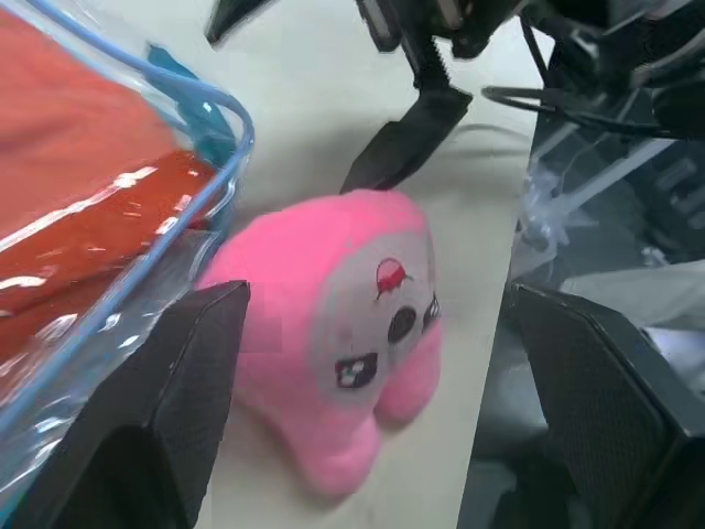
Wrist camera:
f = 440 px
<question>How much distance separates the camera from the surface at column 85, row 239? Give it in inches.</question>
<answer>Approx. 5.1in.</answer>
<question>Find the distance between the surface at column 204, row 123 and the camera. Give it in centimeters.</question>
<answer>Approx. 19.0cm.</answer>
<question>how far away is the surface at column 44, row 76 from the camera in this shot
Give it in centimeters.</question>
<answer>Approx. 15.5cm.</answer>
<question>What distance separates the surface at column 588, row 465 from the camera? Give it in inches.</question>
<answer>Approx. 2.8in.</answer>
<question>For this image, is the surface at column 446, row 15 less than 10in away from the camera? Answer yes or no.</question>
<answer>Yes.</answer>
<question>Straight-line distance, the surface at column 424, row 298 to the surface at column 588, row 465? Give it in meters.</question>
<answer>Approx. 0.083m.</answer>
